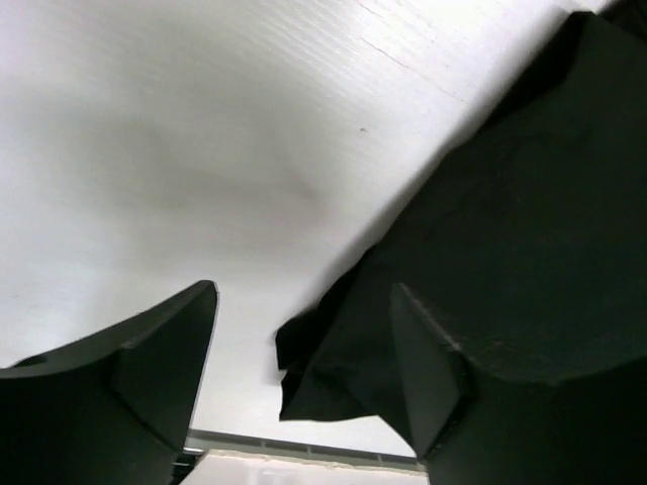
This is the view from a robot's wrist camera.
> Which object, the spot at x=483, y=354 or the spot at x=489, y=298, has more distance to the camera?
spot at x=489, y=298
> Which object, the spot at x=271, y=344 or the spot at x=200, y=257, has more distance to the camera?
spot at x=271, y=344
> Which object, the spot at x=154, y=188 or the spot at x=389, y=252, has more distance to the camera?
spot at x=389, y=252
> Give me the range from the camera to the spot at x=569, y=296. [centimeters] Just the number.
23.2
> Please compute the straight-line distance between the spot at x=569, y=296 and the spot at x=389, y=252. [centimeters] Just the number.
11.7
